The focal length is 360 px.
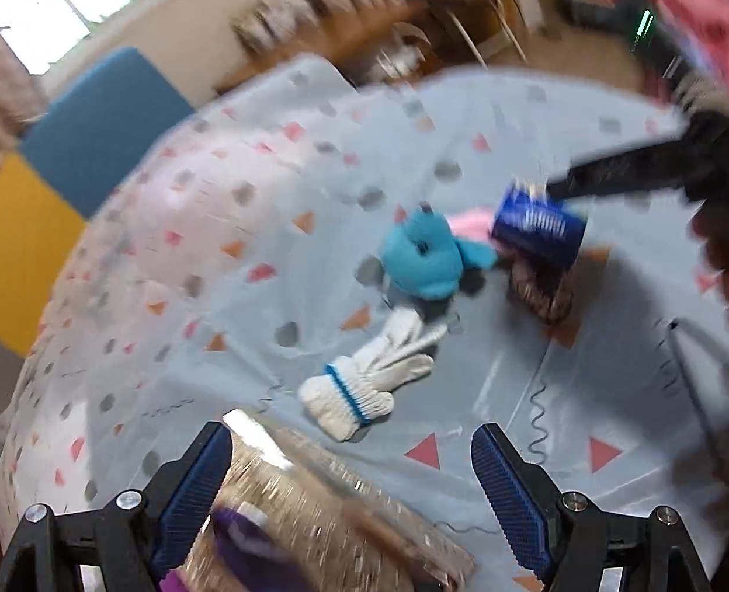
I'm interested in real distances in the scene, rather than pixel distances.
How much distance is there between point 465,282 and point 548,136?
0.768 ft

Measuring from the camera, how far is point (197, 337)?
15.06 inches

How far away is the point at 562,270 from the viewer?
255 millimetres

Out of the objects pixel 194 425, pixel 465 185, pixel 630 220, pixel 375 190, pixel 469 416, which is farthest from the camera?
pixel 375 190

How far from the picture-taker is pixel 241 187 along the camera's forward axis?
0.429m

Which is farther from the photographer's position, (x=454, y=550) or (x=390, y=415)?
(x=390, y=415)

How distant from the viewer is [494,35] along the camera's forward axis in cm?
139.8

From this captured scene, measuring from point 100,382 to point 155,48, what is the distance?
1026mm

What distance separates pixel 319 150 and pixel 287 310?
0.251m

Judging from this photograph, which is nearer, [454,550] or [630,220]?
[454,550]

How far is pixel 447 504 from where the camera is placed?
0.210 m

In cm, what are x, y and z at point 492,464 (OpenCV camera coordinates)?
(3.8, 4.9, 9.2)

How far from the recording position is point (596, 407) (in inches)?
8.21

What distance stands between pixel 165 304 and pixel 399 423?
1.260ft

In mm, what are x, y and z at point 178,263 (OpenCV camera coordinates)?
(-260, -51, 456)

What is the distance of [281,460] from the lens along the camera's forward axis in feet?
0.558

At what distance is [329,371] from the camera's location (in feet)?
0.844

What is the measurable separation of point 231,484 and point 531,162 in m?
0.406

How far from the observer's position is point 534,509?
6.6 centimetres

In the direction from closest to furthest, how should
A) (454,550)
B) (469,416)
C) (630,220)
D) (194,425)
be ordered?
1. (454,550)
2. (469,416)
3. (630,220)
4. (194,425)

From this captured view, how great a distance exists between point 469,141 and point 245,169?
291 millimetres

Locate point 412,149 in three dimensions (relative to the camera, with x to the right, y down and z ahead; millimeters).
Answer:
(61, -185, 424)

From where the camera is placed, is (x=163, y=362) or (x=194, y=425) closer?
(x=194, y=425)
